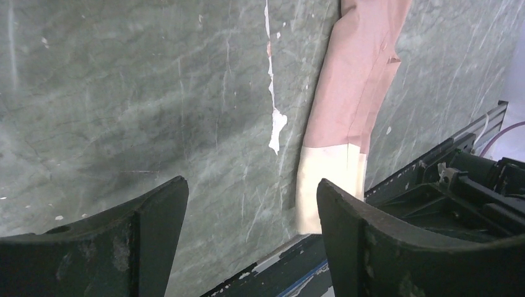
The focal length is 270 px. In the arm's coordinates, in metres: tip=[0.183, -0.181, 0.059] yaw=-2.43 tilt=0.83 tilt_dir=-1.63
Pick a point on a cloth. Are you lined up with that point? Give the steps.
Cloth: at (361, 59)
Where the gripper would land, going straight down: (209, 156)
Gap right in the image ≈ 0.135 m
Gap up in the image ≈ 0.067 m
Image right, in the arm's axes = (cos(yaw), sin(yaw)) = (cos(-2.43), sin(-2.43)) = (-0.757, -0.653)
Image up, in the arm's axes = (-sin(yaw), cos(yaw)) = (0.653, -0.757)
Move = gap right · image right + gap up · image up = 0.135 · (-0.757, -0.653) + 0.067 · (0.653, -0.757) = (-0.058, -0.139) m
Target = tip + move = (0.183, -0.181) + (-0.058, -0.139) = (0.125, -0.320) m
Length of the move = √((-0.058)² + (-0.139)²) = 0.151 m
Lined up (within 0.02 m)? 0.151 ≥ 0.02, so no
